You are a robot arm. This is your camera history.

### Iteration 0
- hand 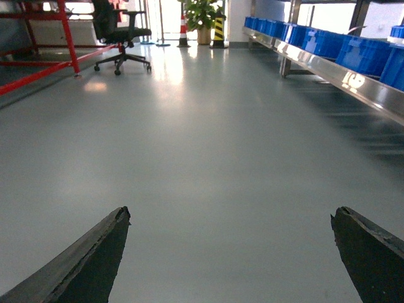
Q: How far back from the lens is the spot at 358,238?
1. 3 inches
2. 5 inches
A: 1
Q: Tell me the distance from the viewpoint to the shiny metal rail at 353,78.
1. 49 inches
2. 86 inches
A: 1
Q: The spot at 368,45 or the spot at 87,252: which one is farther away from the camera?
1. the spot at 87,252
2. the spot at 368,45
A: 2

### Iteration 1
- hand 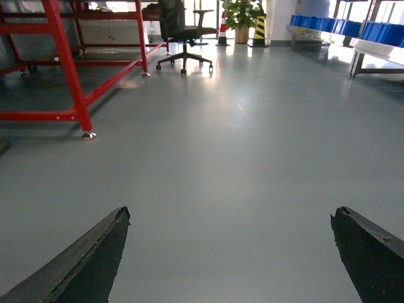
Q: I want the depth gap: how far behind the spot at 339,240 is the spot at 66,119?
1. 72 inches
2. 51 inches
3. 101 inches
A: 2

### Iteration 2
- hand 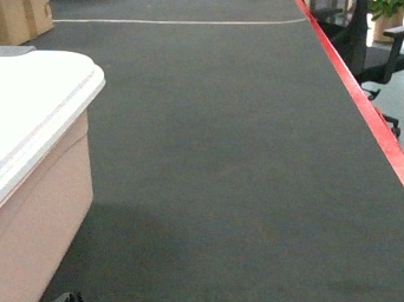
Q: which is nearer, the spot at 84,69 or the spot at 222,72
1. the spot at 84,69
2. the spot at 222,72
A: 1
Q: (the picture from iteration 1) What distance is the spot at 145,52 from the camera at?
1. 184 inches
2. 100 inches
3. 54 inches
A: 2
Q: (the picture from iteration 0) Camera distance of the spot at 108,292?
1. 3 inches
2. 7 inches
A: 1
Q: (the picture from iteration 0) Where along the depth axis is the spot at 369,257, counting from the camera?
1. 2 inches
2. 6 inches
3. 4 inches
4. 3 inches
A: 4
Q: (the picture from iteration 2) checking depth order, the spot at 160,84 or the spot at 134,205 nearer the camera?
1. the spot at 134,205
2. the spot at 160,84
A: 1
